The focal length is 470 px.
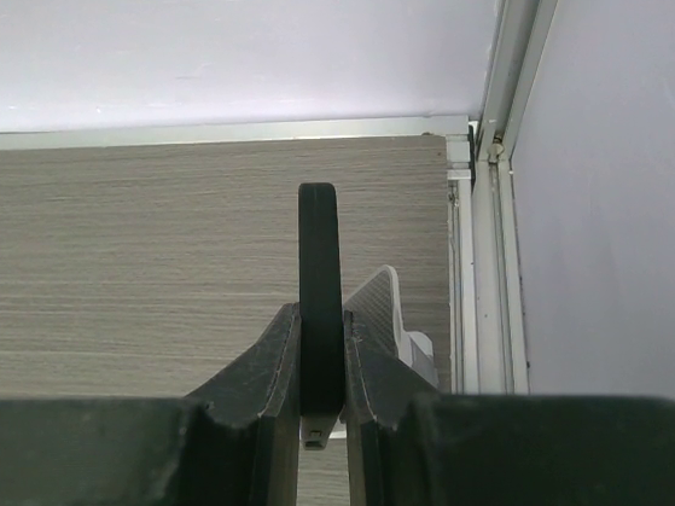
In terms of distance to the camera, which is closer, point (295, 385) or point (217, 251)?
point (295, 385)

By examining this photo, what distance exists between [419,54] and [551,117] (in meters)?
0.12

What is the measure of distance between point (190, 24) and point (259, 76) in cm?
6.8

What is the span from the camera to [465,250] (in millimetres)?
370

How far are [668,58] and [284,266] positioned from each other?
0.866ft

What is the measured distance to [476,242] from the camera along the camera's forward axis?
393mm

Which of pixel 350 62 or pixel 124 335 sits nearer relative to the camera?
pixel 124 335

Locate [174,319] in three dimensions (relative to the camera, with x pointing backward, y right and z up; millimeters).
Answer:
(-356, -124, -50)

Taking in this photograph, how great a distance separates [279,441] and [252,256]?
308 mm

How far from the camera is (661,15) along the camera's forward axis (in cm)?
17.3

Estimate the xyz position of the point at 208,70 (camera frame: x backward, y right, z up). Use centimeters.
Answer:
(-41.0, -11.2, 15.8)

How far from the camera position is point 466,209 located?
1.262ft

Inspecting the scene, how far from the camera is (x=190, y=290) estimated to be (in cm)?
36.6

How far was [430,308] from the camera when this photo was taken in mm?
333

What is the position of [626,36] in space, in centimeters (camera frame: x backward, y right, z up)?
(-19.9, 12.0, 9.0)

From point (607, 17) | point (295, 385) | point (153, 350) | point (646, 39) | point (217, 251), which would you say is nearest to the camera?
point (295, 385)

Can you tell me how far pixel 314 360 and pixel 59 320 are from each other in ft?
1.08

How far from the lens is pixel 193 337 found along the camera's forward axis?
347 millimetres

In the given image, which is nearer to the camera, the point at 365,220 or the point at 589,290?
the point at 589,290

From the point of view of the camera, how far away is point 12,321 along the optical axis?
1.228 ft

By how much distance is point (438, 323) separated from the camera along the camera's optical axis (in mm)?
327

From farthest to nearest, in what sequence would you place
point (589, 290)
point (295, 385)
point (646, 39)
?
1. point (589, 290)
2. point (646, 39)
3. point (295, 385)

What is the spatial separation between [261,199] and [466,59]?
0.657ft
